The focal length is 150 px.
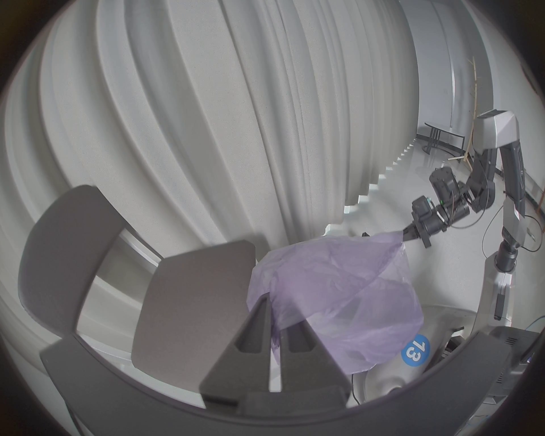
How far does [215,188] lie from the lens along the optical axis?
0.42m

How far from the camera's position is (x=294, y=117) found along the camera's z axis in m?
0.41

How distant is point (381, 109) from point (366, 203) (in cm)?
69.1

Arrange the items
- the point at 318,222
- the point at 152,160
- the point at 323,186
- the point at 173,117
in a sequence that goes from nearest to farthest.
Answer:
the point at 173,117, the point at 152,160, the point at 323,186, the point at 318,222

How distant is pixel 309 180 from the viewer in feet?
1.97

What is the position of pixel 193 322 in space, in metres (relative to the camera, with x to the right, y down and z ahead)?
(-0.180, 0.237, 0.269)

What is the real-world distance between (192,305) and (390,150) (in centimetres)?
173.1

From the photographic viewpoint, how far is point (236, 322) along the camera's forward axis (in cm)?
26.0

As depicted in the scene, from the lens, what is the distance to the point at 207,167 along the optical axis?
0.38 m

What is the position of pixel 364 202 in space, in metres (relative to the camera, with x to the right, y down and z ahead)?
(0.721, -0.129, 1.031)

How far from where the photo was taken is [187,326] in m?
0.26

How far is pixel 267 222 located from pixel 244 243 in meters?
0.20

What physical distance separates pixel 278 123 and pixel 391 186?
48.72 inches

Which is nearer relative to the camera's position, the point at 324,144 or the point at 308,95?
the point at 308,95

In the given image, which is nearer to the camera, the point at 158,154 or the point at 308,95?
the point at 158,154

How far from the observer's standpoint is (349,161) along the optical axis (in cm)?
78.3

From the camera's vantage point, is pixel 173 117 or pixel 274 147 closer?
pixel 173 117

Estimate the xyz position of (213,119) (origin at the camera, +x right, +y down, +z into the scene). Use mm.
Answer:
(-165, -282, 351)

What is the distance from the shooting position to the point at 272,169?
0.56 m

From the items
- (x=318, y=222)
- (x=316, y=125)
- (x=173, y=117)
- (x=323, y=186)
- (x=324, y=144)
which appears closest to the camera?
(x=173, y=117)

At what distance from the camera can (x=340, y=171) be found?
2.206ft

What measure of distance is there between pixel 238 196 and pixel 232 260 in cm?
24.9

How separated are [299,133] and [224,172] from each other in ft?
0.93
